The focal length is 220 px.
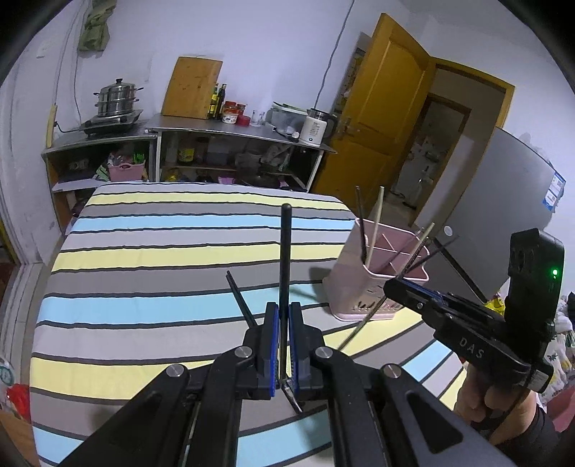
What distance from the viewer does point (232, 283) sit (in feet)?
1.117

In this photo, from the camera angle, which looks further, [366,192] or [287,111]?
[366,192]

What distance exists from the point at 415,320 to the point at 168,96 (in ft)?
5.513

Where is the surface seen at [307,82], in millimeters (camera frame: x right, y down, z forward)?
(173, -1306, 1331)

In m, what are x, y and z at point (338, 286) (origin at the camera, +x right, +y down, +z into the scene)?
(0.089, 0.058, 0.354)

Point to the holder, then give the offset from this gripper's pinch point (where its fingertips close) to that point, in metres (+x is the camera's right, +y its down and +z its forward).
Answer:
(363, 287), offset (0.115, 0.018, 0.173)

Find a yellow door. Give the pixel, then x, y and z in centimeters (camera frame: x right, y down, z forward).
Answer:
(381,118), at (75.9, -104.3, 138.8)

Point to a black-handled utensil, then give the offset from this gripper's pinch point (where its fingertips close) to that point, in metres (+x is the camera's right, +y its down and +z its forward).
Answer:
[285,251], offset (0.001, -0.035, -0.029)

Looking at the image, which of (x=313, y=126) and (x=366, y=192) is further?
(x=366, y=192)

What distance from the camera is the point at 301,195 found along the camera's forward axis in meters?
0.679

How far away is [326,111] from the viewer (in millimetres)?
1571

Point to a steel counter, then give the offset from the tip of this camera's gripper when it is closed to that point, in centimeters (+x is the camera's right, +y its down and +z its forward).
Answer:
(233, 129), offset (-29.8, -74.4, 99.2)

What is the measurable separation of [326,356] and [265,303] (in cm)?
26.5

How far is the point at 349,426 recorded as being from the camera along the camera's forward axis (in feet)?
0.147

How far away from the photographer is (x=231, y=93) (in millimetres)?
1217

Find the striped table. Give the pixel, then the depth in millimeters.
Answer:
(151, 251), 333 millimeters

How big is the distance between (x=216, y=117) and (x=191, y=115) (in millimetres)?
183

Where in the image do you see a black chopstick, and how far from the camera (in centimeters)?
(241, 300), 32.1 centimeters

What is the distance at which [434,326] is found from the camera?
12.3 centimetres

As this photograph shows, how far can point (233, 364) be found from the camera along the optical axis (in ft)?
0.235

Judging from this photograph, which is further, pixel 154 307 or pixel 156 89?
pixel 156 89

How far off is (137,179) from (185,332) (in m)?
1.095

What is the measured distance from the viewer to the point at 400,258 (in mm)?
338
